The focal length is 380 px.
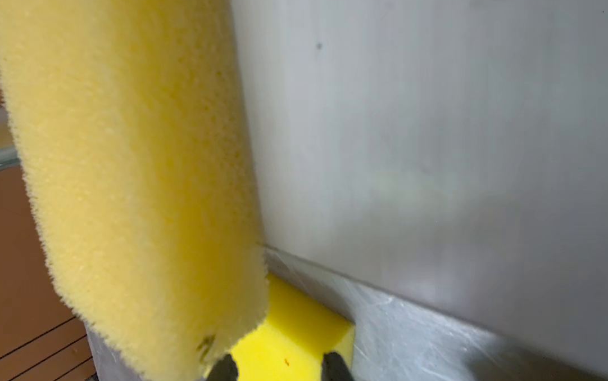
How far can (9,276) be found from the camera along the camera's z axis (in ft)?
1.532

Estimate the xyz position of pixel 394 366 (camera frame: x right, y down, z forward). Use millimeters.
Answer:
(36, 66, 164)

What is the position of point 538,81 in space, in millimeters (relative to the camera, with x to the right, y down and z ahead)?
(27, -12, 45)

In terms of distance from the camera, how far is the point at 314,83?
0.065 metres

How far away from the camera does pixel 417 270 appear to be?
0.210 ft

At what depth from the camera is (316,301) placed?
18.0cm

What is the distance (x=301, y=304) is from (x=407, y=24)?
14.5cm

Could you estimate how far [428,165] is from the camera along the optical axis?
0.057m

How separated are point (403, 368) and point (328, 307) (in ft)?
0.123

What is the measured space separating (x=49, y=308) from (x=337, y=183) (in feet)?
1.951

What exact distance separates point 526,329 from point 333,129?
3.9cm

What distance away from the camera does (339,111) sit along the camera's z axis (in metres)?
0.063

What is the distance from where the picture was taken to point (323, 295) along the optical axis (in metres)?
0.178

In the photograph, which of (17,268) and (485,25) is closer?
(485,25)

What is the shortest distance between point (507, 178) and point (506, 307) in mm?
18

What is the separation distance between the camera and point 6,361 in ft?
1.607

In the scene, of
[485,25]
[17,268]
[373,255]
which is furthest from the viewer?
[17,268]

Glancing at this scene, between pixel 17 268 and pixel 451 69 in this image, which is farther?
pixel 17 268

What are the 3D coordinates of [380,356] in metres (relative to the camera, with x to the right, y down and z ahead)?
(0.031, 0.064, 0.167)

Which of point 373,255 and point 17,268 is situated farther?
point 17,268

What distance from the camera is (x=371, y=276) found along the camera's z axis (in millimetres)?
71

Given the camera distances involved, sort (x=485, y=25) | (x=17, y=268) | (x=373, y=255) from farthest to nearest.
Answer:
(x=17, y=268), (x=373, y=255), (x=485, y=25)
